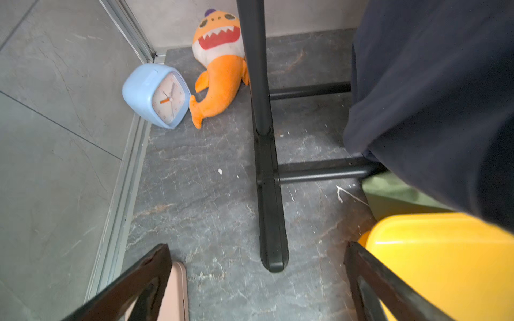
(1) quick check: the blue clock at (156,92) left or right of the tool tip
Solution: Left, that's it.
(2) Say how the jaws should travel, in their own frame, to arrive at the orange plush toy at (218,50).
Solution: The gripper should go 71 mm left, 97 mm up and 318 mm forward.
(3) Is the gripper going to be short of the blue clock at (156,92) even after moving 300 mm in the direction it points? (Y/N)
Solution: N
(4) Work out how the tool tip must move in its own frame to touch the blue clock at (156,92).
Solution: The fingertips will meet the blue clock at (156,92) after a gripper-frame move of 168 mm left, 37 mm up and 249 mm forward.
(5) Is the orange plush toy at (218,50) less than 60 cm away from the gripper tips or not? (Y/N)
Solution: Y
